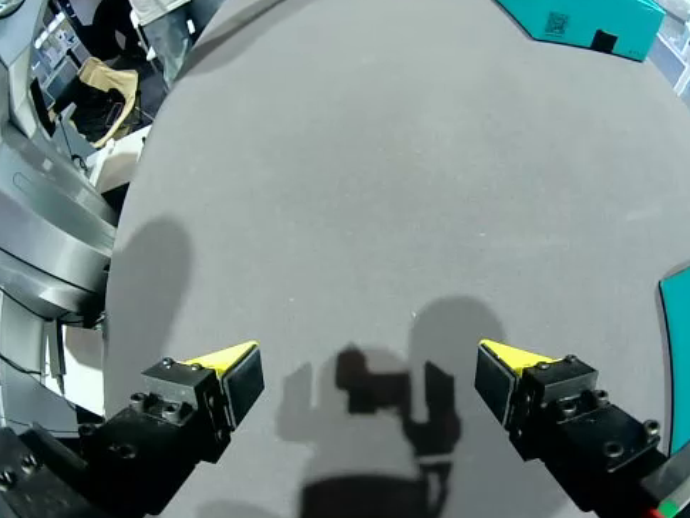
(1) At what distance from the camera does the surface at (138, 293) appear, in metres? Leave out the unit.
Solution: 0.275
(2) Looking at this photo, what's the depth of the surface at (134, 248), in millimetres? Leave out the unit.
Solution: 297
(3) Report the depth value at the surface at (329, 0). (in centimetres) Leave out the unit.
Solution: 42.3
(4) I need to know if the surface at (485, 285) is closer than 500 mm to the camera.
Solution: yes
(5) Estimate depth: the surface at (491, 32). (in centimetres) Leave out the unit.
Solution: 32.6
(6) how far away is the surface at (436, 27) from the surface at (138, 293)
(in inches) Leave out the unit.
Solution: 21.1
